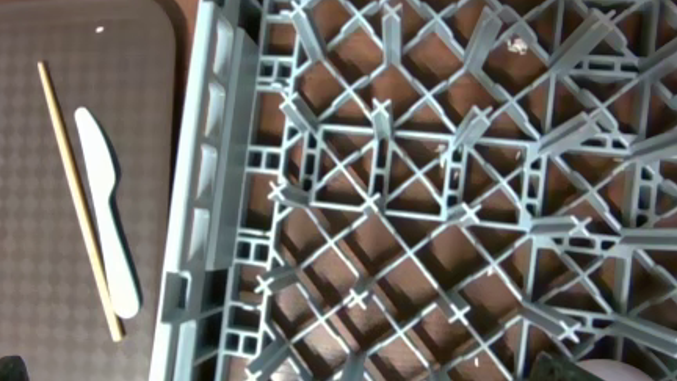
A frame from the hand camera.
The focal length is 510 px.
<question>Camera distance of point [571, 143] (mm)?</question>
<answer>Looks like 317 mm.</answer>
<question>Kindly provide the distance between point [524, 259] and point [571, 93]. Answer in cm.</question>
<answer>Straight line: 11.4 cm.</answer>
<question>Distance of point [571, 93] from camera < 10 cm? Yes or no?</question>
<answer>No</answer>
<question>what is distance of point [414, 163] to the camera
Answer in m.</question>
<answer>Depth: 0.360 m.</answer>
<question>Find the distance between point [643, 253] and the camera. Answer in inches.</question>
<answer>13.3 in, roughly.</answer>
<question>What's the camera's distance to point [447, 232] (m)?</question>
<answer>Maybe 0.359 m.</answer>
